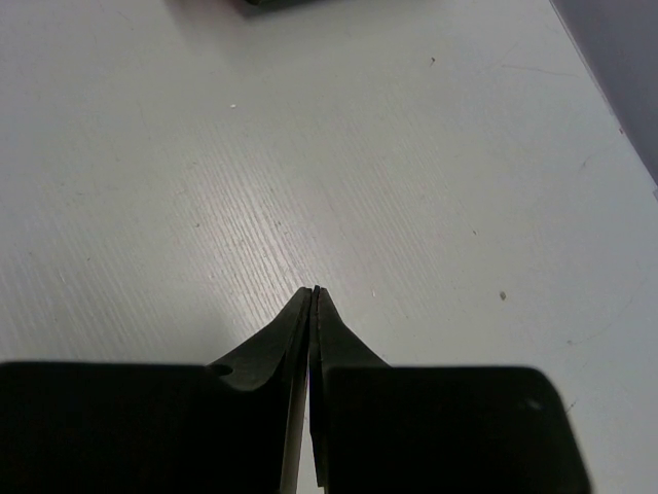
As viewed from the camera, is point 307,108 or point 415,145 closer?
point 307,108

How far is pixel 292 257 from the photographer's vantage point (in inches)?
10.93

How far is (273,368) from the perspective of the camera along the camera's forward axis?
7.6 centimetres

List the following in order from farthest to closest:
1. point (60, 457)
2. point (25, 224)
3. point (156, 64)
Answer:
point (156, 64), point (25, 224), point (60, 457)

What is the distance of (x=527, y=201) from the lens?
34.7cm

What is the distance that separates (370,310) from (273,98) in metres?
0.170

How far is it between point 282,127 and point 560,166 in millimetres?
258

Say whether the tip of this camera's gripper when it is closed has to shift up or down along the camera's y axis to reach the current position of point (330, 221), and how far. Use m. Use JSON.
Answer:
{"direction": "up", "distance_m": 0.039}

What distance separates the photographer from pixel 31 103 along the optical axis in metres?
0.247

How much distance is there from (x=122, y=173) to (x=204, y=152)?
53mm

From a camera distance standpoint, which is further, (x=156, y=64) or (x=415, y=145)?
(x=415, y=145)

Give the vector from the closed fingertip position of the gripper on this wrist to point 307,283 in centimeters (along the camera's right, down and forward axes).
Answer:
(-0.8, 0.4, 12.8)

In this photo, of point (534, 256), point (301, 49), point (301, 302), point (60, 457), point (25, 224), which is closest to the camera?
point (60, 457)

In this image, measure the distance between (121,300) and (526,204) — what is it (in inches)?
12.69

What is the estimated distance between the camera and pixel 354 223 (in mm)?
296

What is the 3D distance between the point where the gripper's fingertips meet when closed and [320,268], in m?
0.133

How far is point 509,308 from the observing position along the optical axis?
1.056 ft

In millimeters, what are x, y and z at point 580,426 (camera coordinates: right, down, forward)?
(203, 140, 322)

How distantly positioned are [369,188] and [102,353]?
0.682ft

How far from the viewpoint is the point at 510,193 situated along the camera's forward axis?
343 millimetres

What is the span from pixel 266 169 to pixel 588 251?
0.958 feet

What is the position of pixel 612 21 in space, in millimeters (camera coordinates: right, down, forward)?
(277, -227, 391)

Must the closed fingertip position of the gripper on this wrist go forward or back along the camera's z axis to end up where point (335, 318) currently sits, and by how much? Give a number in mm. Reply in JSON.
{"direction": "back", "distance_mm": 37}

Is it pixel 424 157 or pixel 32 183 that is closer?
pixel 32 183

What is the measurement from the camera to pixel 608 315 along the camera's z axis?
0.351 meters

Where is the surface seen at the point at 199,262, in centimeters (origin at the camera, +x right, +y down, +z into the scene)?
(-8.3, 0.6, 25.9)

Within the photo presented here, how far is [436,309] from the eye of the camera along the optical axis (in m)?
0.303
